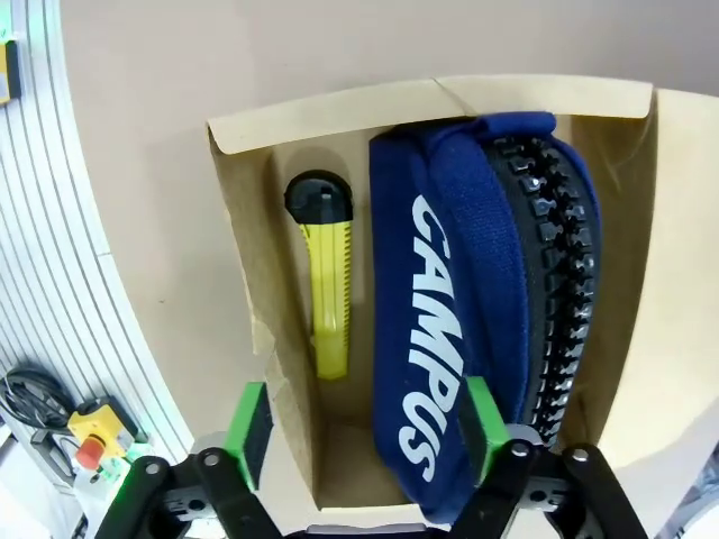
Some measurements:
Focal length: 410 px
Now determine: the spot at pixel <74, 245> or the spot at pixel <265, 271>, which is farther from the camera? The spot at pixel <74, 245>
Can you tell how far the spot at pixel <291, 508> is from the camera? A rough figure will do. 375mm
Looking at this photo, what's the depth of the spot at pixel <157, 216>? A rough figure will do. 243mm
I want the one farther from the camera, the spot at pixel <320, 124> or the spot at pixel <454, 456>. The spot at pixel <454, 456>
